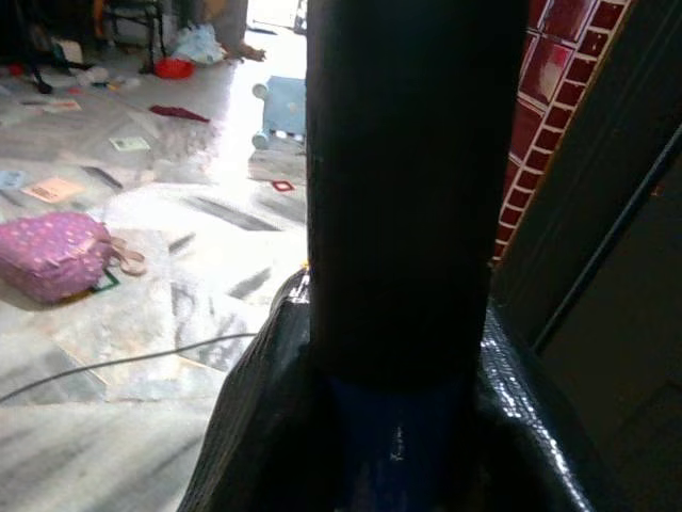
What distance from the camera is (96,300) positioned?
1105 mm

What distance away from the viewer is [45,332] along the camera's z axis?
3.299 ft

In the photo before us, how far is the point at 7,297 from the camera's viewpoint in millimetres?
1067

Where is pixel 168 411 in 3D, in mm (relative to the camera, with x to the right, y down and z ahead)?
(-361, 339, 905)

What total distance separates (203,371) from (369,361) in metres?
1.022

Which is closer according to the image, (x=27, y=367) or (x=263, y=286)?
(x=27, y=367)

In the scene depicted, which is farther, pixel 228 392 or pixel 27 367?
pixel 27 367

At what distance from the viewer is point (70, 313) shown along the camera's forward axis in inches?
41.79

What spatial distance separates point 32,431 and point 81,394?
10.0cm

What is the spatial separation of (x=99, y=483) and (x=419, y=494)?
93.4 cm

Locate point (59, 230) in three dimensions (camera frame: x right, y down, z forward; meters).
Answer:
(-0.717, -0.053, 1.091)

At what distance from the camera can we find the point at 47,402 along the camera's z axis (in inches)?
34.51

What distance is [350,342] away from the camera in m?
0.058

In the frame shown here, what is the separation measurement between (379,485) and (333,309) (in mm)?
27

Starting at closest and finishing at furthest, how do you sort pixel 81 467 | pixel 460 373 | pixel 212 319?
pixel 460 373
pixel 81 467
pixel 212 319

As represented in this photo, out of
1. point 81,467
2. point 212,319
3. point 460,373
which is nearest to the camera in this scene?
point 460,373

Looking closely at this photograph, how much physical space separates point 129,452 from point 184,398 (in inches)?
5.71

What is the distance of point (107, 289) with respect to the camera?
1.140 m

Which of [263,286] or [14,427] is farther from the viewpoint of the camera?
[263,286]

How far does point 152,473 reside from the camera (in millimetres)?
808

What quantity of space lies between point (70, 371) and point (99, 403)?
0.113 meters

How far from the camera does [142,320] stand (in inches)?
42.41

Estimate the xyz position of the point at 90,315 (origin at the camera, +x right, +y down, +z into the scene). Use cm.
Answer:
(-62.3, 15.9, 106.5)
